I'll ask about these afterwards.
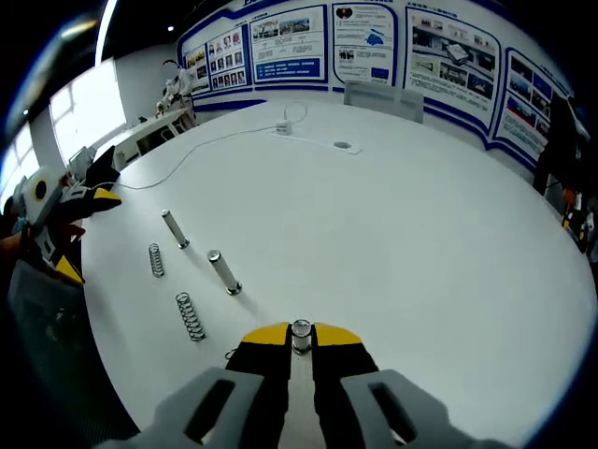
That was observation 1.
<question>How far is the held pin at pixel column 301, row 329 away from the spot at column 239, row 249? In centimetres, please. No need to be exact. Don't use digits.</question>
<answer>fourteen centimetres</answer>
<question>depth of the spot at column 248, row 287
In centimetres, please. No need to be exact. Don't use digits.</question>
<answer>nineteen centimetres</answer>
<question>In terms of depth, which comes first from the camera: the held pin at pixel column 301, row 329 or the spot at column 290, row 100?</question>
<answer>the held pin at pixel column 301, row 329</answer>
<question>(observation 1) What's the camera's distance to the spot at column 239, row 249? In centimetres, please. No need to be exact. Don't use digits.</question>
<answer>twenty-two centimetres</answer>
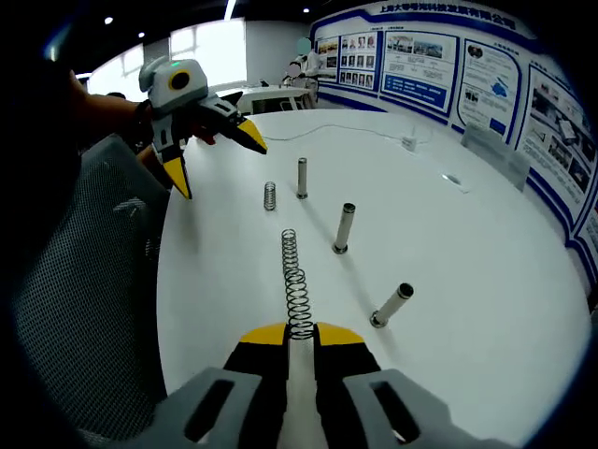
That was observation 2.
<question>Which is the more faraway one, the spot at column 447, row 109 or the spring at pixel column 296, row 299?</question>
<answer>the spot at column 447, row 109</answer>
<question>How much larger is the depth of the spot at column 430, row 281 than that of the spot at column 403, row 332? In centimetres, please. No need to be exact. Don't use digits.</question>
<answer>four centimetres</answer>
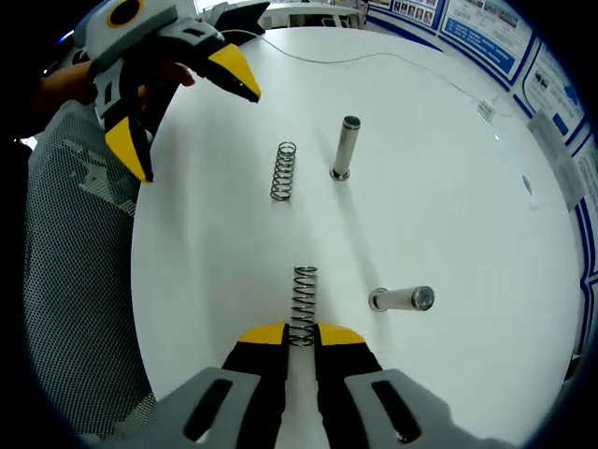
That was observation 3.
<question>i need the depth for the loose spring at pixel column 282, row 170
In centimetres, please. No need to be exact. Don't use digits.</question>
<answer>sixteen centimetres</answer>
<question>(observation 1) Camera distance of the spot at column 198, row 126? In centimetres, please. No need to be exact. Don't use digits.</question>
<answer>sixty-nine centimetres</answer>
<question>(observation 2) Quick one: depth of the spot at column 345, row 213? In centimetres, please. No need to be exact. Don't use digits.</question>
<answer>eighteen centimetres</answer>
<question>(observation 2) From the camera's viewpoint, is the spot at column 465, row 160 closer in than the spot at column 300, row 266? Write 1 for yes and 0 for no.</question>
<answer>0</answer>
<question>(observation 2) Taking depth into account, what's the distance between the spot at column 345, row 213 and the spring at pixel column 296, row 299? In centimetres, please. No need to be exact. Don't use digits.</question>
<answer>nine centimetres</answer>
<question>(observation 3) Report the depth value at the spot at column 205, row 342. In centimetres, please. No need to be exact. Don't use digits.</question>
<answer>twelve centimetres</answer>
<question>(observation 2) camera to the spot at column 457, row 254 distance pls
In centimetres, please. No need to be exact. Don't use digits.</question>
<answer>twenty-one centimetres</answer>
